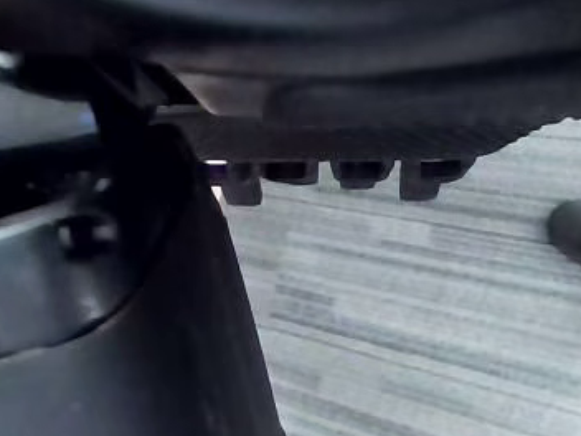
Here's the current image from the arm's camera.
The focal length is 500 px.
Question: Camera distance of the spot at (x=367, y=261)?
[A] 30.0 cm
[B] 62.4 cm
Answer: [B] 62.4 cm

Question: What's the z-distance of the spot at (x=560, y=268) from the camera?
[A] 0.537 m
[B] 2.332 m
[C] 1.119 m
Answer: [A] 0.537 m

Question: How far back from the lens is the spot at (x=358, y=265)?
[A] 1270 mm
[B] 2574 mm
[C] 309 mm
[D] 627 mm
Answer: [D] 627 mm

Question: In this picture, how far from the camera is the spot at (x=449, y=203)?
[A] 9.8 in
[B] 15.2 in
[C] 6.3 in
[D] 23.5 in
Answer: [D] 23.5 in

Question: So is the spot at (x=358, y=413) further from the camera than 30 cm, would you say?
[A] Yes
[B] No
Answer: [A] Yes

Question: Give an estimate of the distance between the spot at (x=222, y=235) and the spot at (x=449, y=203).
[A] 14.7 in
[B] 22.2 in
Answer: [B] 22.2 in

